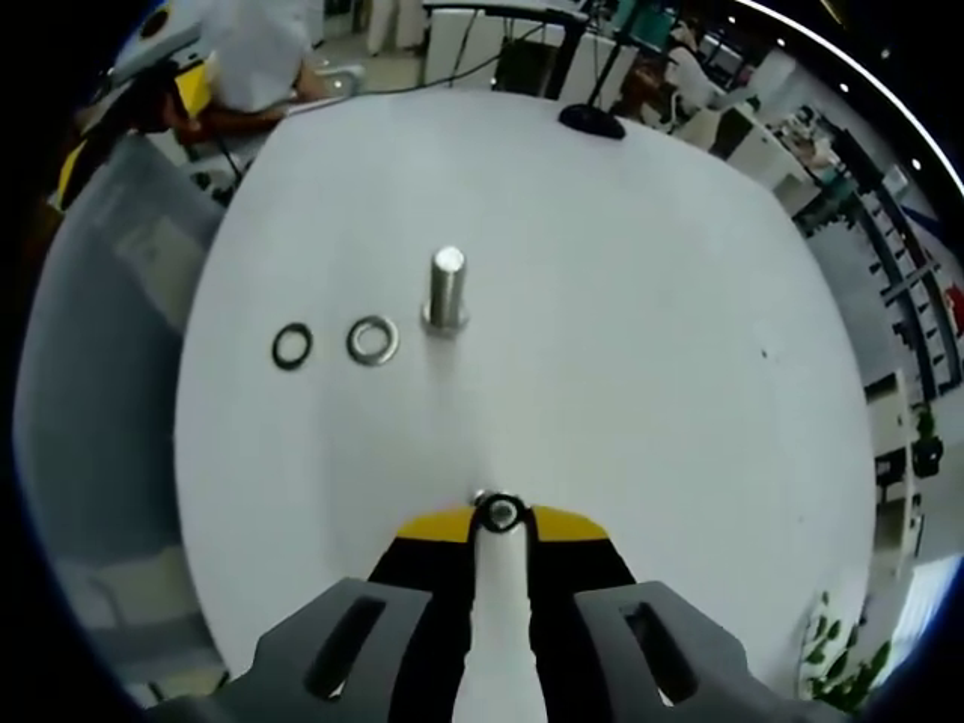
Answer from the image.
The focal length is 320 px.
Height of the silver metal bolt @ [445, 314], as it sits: 6.6 cm
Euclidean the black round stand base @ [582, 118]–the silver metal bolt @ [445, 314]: 38.5 cm
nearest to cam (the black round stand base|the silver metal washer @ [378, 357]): the silver metal washer
